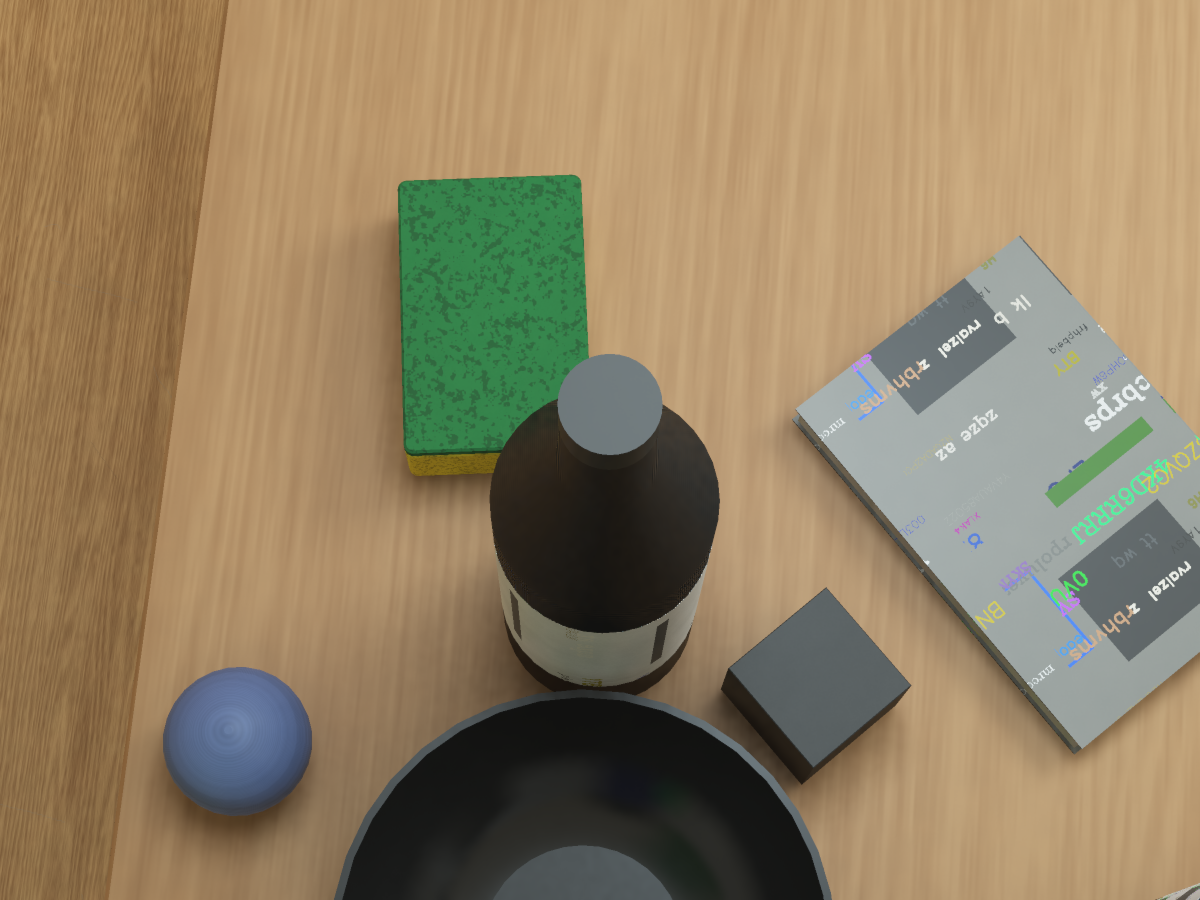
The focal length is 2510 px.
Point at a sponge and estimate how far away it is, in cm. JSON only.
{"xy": [486, 311], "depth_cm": 99.8}
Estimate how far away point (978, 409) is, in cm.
101.3
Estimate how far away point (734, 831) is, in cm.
96.3
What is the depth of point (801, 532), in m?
1.016
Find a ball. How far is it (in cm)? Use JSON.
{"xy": [237, 741], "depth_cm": 93.5}
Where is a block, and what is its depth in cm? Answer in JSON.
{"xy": [814, 685], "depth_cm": 95.0}
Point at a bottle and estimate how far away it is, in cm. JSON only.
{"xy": [602, 531], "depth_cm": 78.2}
